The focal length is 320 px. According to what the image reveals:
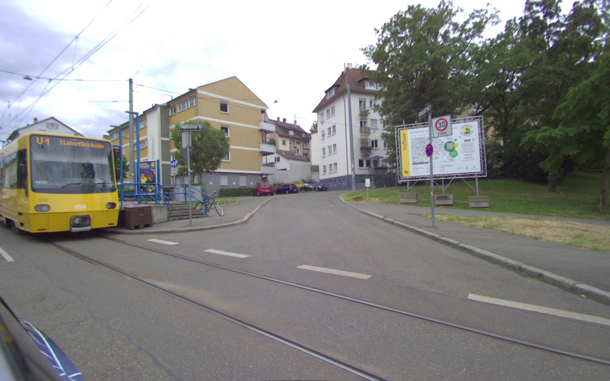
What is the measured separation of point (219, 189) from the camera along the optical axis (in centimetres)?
3587

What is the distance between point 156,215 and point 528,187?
27.0 meters

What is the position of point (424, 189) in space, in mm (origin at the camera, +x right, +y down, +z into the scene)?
(10072, 5, 25762)

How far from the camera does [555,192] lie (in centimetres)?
2327

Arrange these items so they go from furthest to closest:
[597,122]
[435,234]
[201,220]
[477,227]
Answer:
[597,122] → [201,220] → [477,227] → [435,234]

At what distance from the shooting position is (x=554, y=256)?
6.01 meters

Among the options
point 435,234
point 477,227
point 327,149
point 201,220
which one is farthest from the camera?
point 327,149

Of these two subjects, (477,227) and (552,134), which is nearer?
(477,227)

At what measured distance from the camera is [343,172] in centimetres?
4674

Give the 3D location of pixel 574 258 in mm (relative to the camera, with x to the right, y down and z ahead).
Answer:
(4995, 1228, 5774)

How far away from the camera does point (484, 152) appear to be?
18857mm

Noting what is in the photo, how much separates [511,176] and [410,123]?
11830 millimetres

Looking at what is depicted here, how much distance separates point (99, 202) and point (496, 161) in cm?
3168

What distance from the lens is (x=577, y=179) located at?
2813cm

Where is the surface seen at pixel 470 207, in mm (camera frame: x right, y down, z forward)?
(10081, 1038, 18763)

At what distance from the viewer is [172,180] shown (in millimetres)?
38197

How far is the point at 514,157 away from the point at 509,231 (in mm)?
21713

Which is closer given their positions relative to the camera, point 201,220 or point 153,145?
point 201,220

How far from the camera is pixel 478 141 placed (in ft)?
62.3

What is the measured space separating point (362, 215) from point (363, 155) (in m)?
31.2

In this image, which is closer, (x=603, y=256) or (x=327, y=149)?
(x=603, y=256)

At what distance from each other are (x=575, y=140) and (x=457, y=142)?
19.6 ft

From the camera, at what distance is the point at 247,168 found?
38.9 meters
